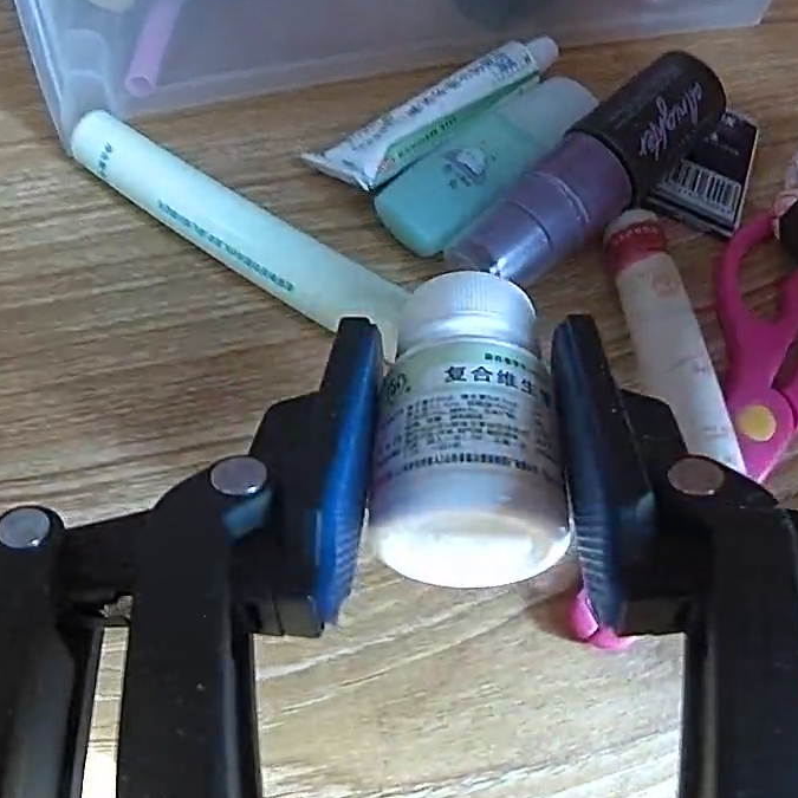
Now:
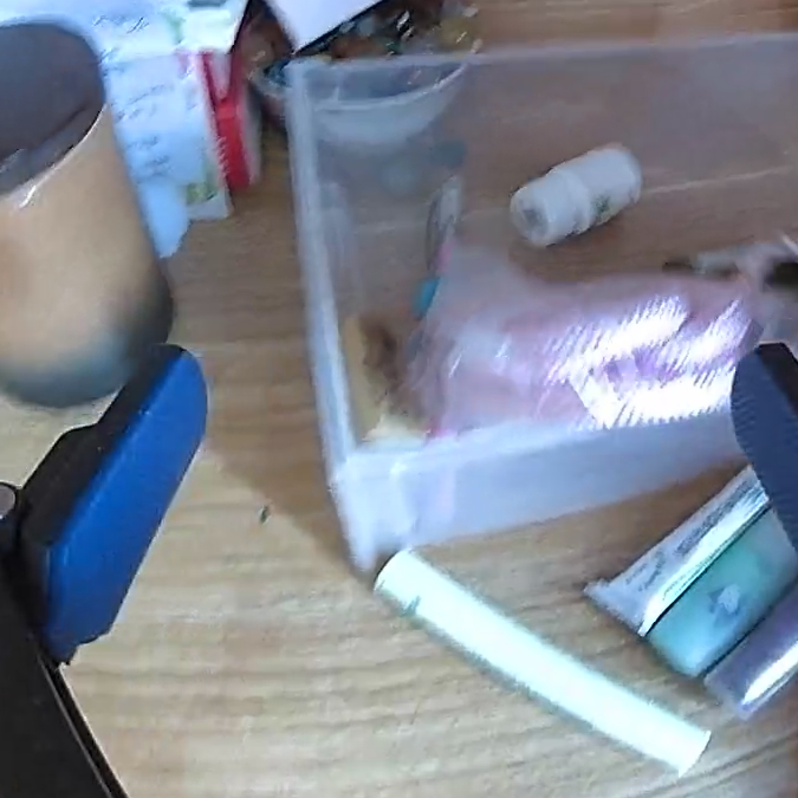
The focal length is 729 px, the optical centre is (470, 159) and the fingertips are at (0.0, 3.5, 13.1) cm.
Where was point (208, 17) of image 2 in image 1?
out of view
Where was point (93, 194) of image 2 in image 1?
out of view
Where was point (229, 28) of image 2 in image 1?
out of view
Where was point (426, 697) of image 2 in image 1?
[115, 279]
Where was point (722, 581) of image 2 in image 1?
[464, 143]
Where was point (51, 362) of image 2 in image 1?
out of view
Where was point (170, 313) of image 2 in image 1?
out of view
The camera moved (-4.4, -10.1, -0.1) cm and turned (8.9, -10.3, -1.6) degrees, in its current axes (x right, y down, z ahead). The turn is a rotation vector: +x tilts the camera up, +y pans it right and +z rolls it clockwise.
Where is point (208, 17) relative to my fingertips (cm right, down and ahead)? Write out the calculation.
In image 1: out of view, so can't triangulate
Depth by eye ≈ 25.2 cm
Right of the camera ≈ -9.6 cm
Down from the camera ≈ -5.2 cm
From the fingertips = (right, down, depth) - fingertips = (-9.6, -5.2, 25.2) - (0.0, 3.5, 13.1) = (-9.6, -8.7, 12.1) cm
If I closed now, would that point be between the fingertips? no
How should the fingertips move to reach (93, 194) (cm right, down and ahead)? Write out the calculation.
In image 1: out of view, so can't triangulate
Depth by eye ≈ 19.3 cm
Right of the camera ≈ -11.0 cm
Down from the camera ≈ 1.0 cm
From the fingertips = (right, down, depth) - fingertips = (-11.0, 1.0, 19.3) - (0.0, 3.5, 13.1) = (-11.0, -2.5, 6.2) cm
If I closed now, would that point be between the fingertips? no
